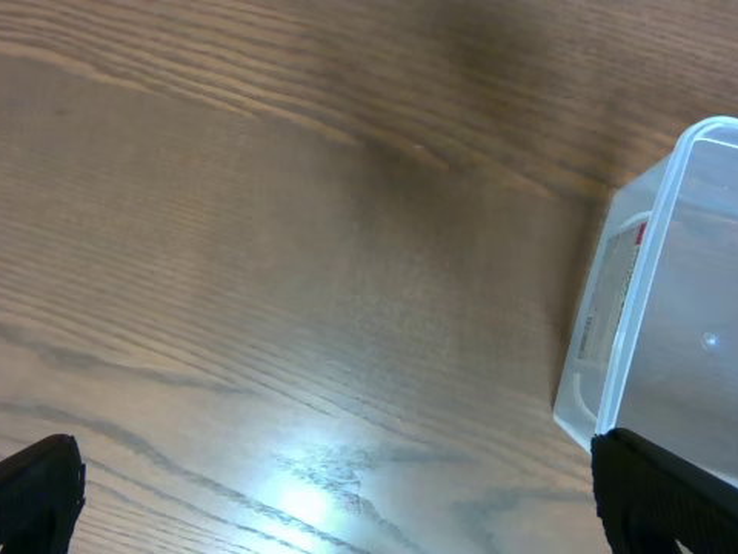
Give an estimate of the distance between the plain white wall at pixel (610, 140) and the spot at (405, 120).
Not in view.

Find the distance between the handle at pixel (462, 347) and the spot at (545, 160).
No handle visible.

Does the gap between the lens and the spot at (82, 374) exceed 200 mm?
Yes.

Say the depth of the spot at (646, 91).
344 mm.

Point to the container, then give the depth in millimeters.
(720, 308), 330 mm

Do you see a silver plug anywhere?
No.

